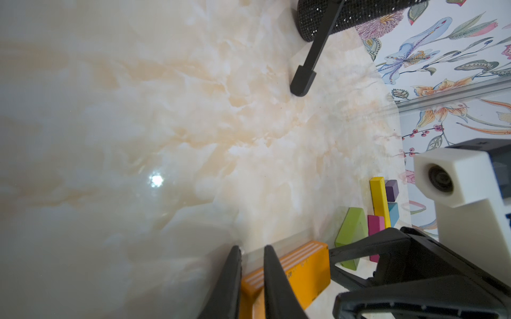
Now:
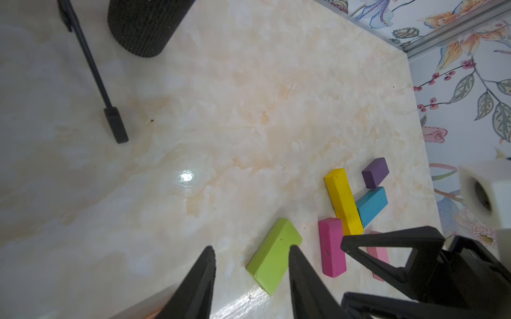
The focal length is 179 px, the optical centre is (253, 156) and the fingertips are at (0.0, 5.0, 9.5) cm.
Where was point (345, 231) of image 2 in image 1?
[385, 226]
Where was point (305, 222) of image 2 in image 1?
[362, 213]
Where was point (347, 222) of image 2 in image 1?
[385, 221]
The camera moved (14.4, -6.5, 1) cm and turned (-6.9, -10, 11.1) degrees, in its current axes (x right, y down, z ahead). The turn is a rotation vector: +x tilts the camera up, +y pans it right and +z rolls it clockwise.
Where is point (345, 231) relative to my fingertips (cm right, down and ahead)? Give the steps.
Same point in image 1: (385, 226)
Lens distortion: small
Without the rotation = (385, 226) rotated by (6.9, 10, -11.1) degrees = (446, 179)
Disparity in x = 446 - 345 = 101 px
Pixels from centre = 446 - 253 = 193 px
Depth = (focal length * move right - pixels from centre * move ahead) / disparity = (179 * 14.4 - 193 * 1) / 101 = (2577.6 - 193) / 101 = 2384.6 / 101 = 23.6 cm
Right of the camera ~ 12.2 cm
Down from the camera ~ 9.4 cm
From the fingertips = (right, down, depth) - fingertips = (12.2, 9.4, 23.6) - (0.0, 5.0, 9.5) = (12.2, 4.4, 14.1) cm
Would the fingertips close on that exact spot? no
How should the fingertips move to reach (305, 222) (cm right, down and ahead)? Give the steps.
Same point in image 1: (362, 213)
Lens distortion: small
Without the rotation = (362, 213) rotated by (6.9, 10, -11.1) degrees = (415, 169)
Disparity in x = 415 - 305 = 110 px
Pixels from centre = 415 - 253 = 162 px
Depth = (focal length * move right - pixels from centre * move ahead) / disparity = (179 * 14.4 - 162 * 1) / 110 = (2577.6 - 162) / 110 = 2415.6 / 110 = 22.0 cm
Right of the camera ~ 6.4 cm
Down from the camera ~ 7.7 cm
From the fingertips = (right, down, depth) - fingertips = (6.4, 7.7, 22.0) - (0.0, 5.0, 9.5) = (6.4, 2.7, 12.5) cm
Would the fingertips close on that exact spot? no
